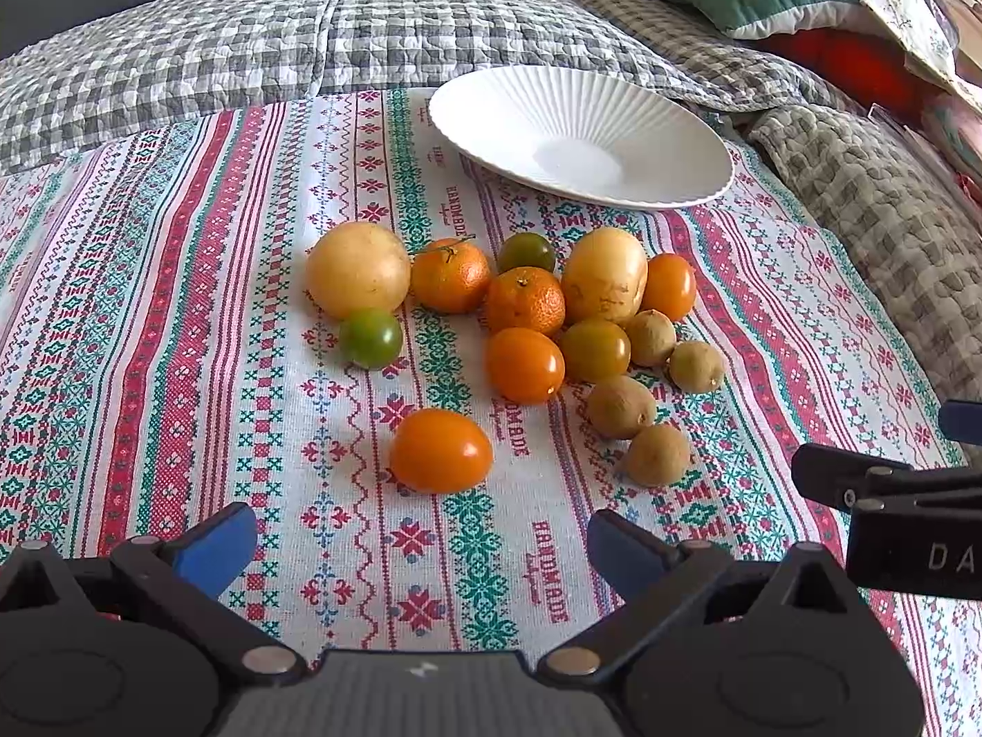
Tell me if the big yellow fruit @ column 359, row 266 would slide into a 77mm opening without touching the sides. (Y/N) Y.
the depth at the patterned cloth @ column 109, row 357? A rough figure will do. 234mm.
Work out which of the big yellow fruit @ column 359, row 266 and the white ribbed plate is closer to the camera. The big yellow fruit.
